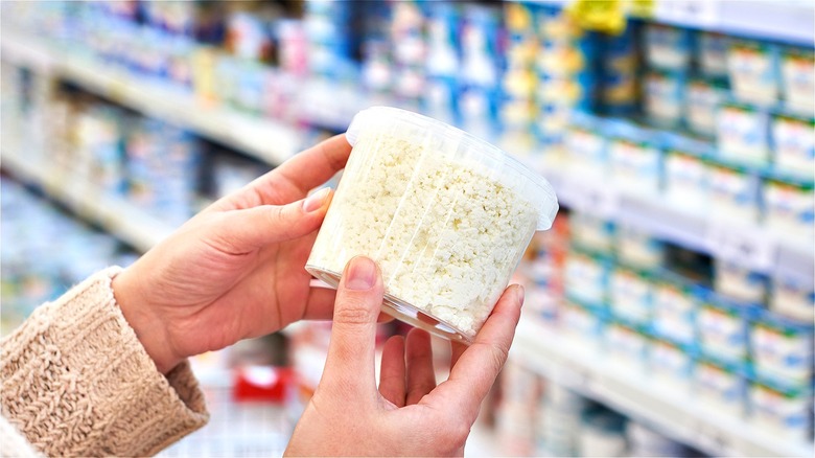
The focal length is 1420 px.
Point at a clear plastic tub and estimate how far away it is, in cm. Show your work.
Pixel: (432, 220)
Edges: (346, 134), (509, 278)
Size in pixels = √((509 − 346)² + (278 − 134)²) = 217 px
True size ≈ 11.1 cm
Distance from the camera = focal length × true size ÷ size in pixels = 1420 × 11.1 ÷ 217 = 72.6 cm
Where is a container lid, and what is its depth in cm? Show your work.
Pixel: (469, 144)
Edges: (361, 111), (557, 201)
Size in pixels = √((557 − 361)² + (201 − 111)²) = 216 px
True size ≈ 11.2 cm
Distance from the camera = focal length × true size ÷ size in pixels = 1420 × 11.2 ÷ 216 = 73.6 cm
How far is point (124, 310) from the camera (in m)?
0.838
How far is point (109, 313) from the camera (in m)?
0.825
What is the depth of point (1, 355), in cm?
82.5
